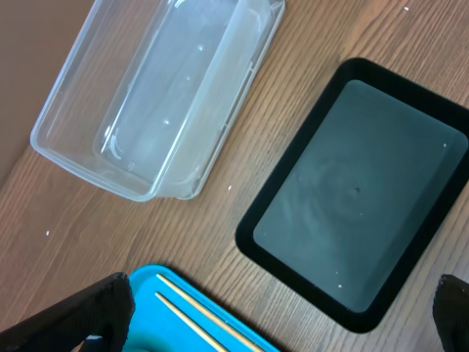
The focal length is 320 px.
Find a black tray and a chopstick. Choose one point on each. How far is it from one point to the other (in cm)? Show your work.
Black tray: pixel (385, 152), depth: about 38.7 cm
Chopstick: pixel (227, 327), depth: about 39.1 cm
Gap across the image: about 29.1 cm
Depth gap = 39.1 - 38.7 = 0.4 cm
Total distance = sqrt(gap across the image^2 + depth gap^2) = sqrt(29.1^2 + 0.4^2) = 29.1 cm
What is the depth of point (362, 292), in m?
0.372
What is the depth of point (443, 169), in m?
0.371
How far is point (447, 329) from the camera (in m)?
0.087
